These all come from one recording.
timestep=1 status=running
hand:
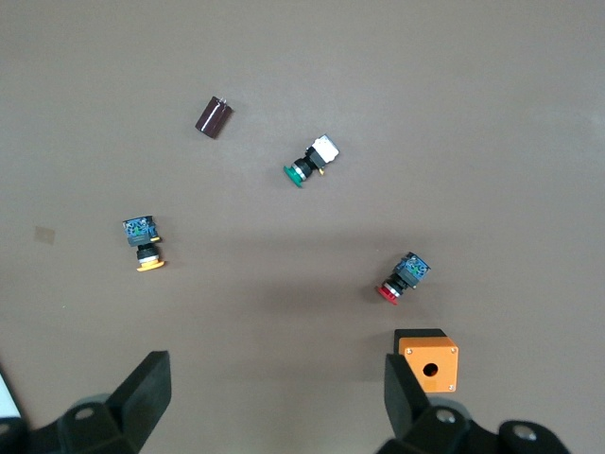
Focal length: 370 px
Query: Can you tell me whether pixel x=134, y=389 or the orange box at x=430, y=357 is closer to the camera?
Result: pixel x=134, y=389
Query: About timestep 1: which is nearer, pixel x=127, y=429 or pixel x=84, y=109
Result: pixel x=127, y=429
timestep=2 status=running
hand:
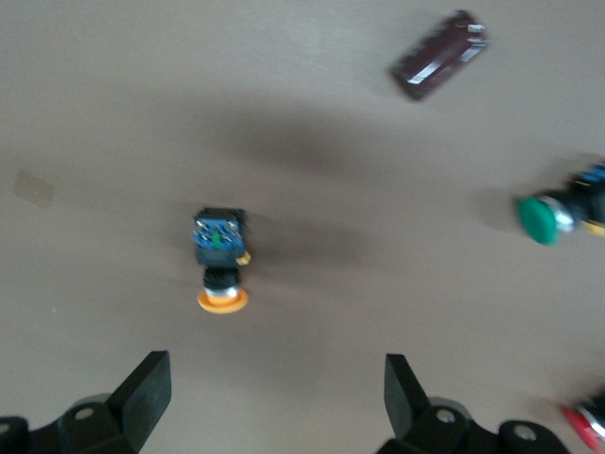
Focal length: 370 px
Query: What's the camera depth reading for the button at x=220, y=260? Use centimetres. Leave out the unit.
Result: 28.0
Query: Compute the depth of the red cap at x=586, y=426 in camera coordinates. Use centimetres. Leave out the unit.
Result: 33.8
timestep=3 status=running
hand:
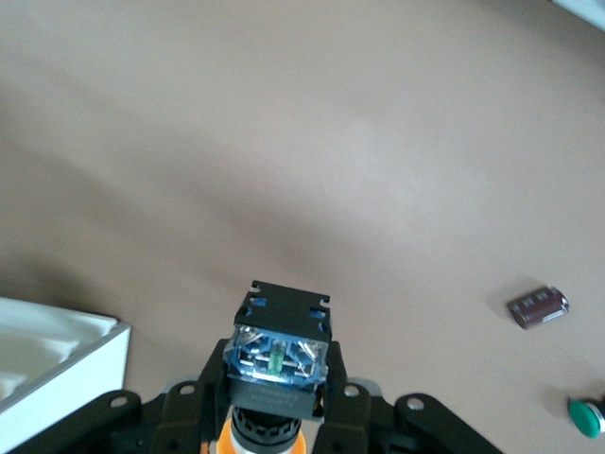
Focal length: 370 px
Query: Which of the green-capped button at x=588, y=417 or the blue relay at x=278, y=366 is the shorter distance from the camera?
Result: blue relay
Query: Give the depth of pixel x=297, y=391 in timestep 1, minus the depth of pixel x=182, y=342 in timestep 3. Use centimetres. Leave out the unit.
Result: 13.7
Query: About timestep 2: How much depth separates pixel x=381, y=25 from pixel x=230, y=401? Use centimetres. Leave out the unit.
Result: 12.7
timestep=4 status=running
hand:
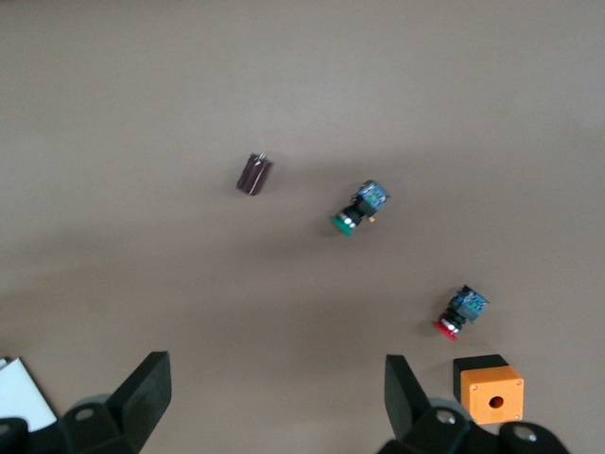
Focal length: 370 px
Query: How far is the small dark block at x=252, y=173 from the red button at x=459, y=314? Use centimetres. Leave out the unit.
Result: 36.1
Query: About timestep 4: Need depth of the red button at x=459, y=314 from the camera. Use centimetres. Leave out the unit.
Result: 53.5
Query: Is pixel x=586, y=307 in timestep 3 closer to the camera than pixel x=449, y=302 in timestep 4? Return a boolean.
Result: True
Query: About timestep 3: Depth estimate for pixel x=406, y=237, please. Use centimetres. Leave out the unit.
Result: 42.4
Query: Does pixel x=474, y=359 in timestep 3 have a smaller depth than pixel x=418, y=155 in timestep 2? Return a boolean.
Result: False
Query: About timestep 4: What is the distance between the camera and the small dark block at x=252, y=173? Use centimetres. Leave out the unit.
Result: 48.5
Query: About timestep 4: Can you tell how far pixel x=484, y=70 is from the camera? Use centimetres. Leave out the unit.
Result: 47.7
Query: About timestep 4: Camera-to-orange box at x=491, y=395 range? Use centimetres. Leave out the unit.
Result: 52.1
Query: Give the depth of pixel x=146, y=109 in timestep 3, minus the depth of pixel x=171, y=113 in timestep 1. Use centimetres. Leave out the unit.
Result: -10.1
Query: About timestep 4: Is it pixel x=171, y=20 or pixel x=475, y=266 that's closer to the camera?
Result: pixel x=171, y=20
